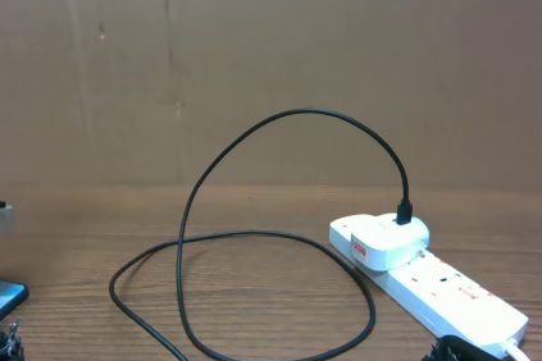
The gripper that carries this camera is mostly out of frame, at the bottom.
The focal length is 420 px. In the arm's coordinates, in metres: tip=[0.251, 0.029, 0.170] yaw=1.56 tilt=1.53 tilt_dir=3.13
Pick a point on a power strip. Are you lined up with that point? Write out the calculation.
Power strip: pixel (456, 307)
Going straight down, the gripper lands: below the image
Error right in the image ≈ 0.173 m
Error up in the image ≈ 0.191 m
Image right, in the arm's axes = (cos(yaw), sin(yaw)) = (cos(1.56), sin(1.56)) = (0.011, 1.000)
Image up, in the arm's axes = (-sin(yaw), cos(yaw)) = (-1.000, 0.011)
Move = error right × image right + error up × image up = 0.173 × (0.011, 1.000) + 0.191 × (-1.000, 0.011) = (-0.189, 0.175) m
Target = tip + move = (0.251, 0.029) + (-0.189, 0.175) = (0.062, 0.204) m
Length of the move = √((-0.189)² + 0.175²) = 0.258 m
Lined up (within 0.02 m)? 0.258 ≥ 0.02, so no
